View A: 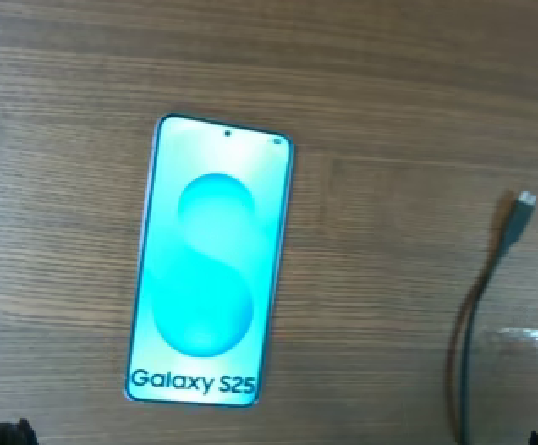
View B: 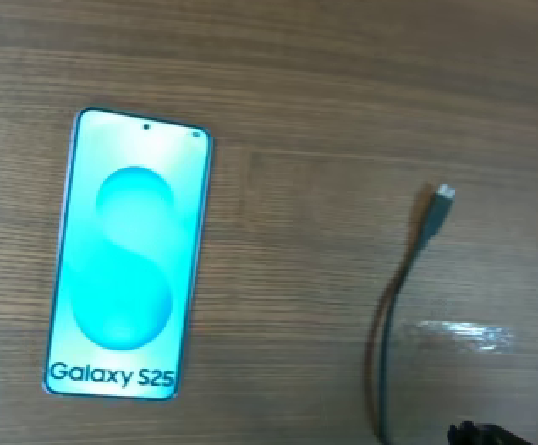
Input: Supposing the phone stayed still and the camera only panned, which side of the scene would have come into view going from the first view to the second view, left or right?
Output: Right.
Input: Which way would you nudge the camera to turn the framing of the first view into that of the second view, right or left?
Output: Right.
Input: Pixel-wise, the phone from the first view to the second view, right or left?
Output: Left.
